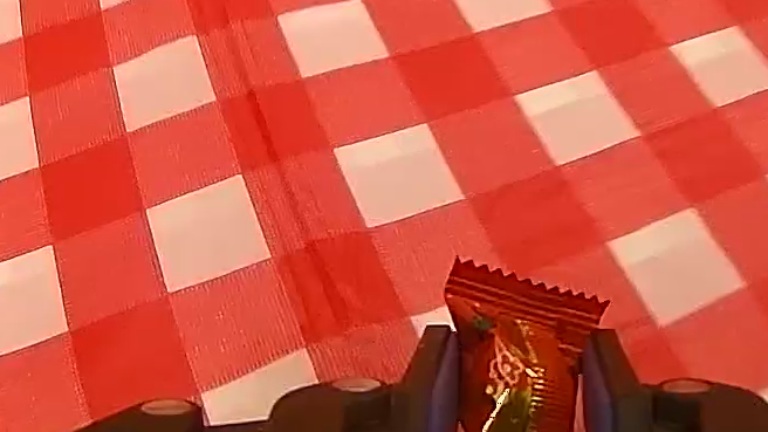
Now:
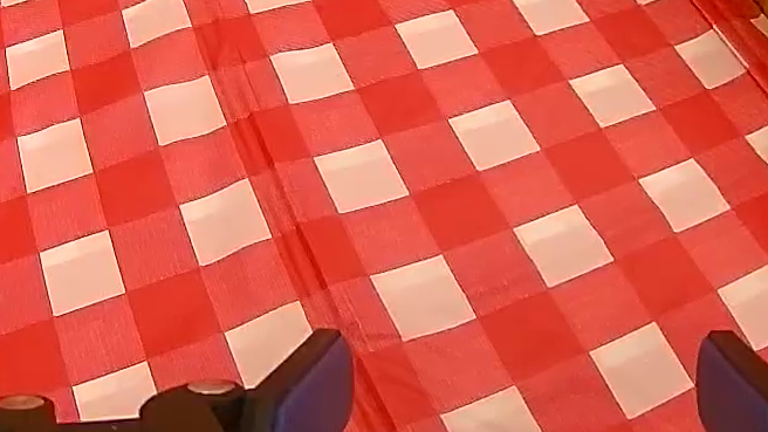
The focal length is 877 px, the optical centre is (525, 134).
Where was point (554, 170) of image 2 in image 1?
out of view
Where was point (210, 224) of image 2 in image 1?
out of view
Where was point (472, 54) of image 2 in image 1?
out of view
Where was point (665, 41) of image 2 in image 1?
out of view
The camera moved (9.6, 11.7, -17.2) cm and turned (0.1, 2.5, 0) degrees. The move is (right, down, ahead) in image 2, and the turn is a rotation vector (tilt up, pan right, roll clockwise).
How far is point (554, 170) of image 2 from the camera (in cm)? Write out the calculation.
Same point in image 1: out of view, so can't triangulate
Estimated depth ≈ 34.1 cm
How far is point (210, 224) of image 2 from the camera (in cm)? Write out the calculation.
Same point in image 1: out of view, so can't triangulate
Estimated depth ≈ 30.2 cm
